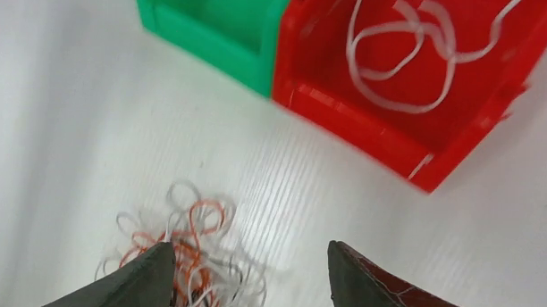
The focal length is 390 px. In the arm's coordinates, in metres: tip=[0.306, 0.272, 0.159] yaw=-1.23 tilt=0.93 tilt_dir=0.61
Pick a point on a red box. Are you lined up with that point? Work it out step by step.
Red box: at (421, 145)
Spot straight below the gripper: (318, 225)
Error right in the image ~ 0.067 m
Error up in the image ~ 0.049 m
Image right, in the arm's axes = (cos(yaw), sin(yaw)) = (cos(-1.23), sin(-1.23)) = (0.334, -0.942)
Image up, in the arm's axes = (-sin(yaw), cos(yaw)) = (0.942, 0.334)
Move = error right * image right + error up * image up = 0.067 * (0.334, -0.942) + 0.049 * (0.942, 0.334) = (0.069, -0.047) m
Target = tip + move = (0.306, 0.272) + (0.069, -0.047) = (0.375, 0.225) m
Length of the move = sqrt(0.069**2 + (-0.047)**2) = 0.083 m
Lined up (within 0.02 m)? 0.083 >= 0.02, so no
